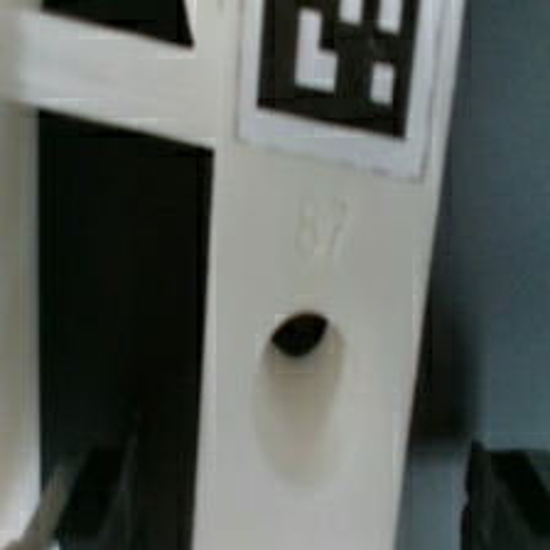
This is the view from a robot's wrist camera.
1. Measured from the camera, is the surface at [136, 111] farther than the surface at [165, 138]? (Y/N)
N
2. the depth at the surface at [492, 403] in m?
Looking through the camera, the surface at [492, 403] is about 0.089 m away.
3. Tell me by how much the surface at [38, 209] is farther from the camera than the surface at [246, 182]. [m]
Along the optical axis, the surface at [38, 209] is offset behind the surface at [246, 182] by 0.029 m.
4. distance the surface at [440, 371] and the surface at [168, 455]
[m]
The Euclidean distance from the surface at [440, 371] to the surface at [168, 455] measures 0.063 m.
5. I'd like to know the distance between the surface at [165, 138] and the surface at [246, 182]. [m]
The segment joining the surface at [165, 138] and the surface at [246, 182] has a length of 0.035 m.
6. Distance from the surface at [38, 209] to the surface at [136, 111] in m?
The straight-line distance between the surface at [136, 111] and the surface at [38, 209] is 0.037 m.
